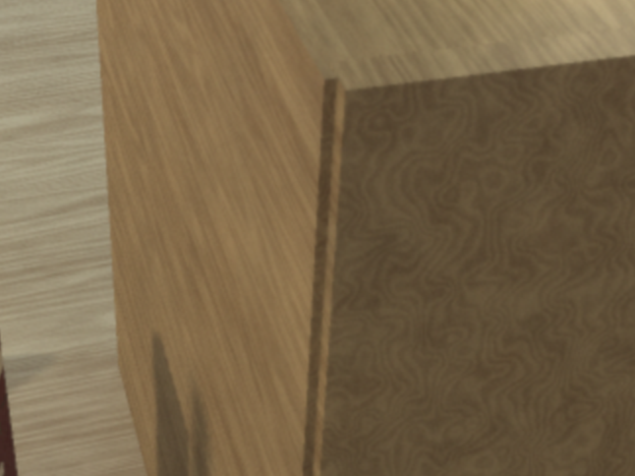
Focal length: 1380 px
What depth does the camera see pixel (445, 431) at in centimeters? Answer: Depth: 44.8cm.
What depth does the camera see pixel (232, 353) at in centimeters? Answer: Depth: 54.3cm.
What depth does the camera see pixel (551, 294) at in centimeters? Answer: Depth: 42.4cm.
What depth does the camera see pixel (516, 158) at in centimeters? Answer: Depth: 38.8cm.
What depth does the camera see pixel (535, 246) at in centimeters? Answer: Depth: 41.0cm.
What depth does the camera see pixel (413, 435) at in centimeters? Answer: Depth: 44.5cm.
